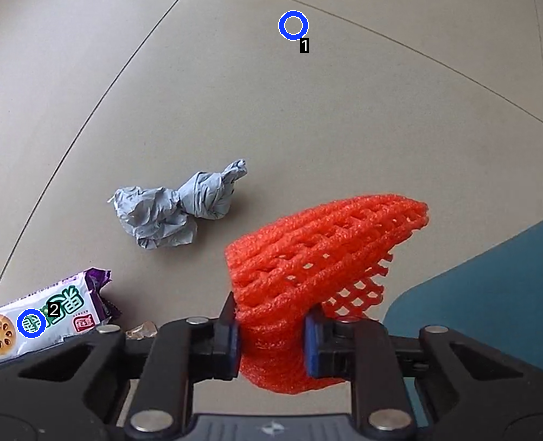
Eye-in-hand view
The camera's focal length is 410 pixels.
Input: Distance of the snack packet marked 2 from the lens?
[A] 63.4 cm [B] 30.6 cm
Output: [B] 30.6 cm
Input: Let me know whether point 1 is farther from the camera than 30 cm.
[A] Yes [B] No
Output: [A] Yes
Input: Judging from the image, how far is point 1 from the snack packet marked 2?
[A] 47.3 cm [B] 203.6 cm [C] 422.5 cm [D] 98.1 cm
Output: [A] 47.3 cm
